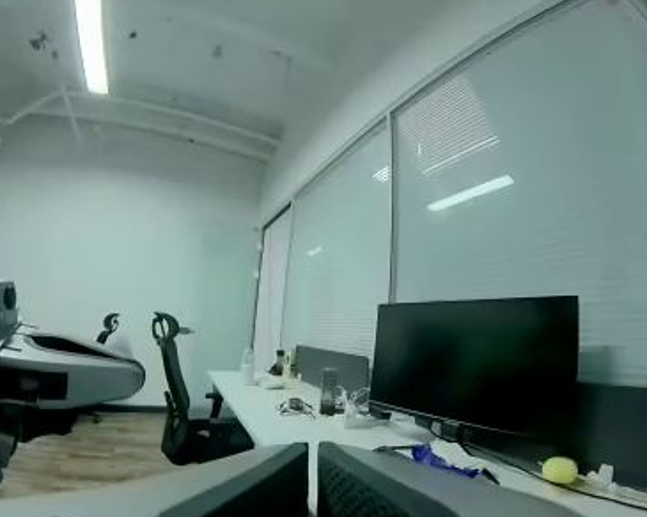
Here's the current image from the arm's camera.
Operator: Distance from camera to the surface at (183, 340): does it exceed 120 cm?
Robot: Yes
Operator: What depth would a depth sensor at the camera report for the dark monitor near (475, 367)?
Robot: 63.7 cm
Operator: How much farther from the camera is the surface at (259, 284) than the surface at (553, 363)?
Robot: 266.1 cm
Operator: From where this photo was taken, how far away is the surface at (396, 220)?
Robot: 135.3 cm
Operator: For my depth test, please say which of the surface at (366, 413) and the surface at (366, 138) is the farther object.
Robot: The surface at (366, 138)
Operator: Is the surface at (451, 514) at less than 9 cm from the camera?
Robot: Yes
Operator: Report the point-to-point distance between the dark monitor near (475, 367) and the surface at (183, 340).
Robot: 290.2 cm
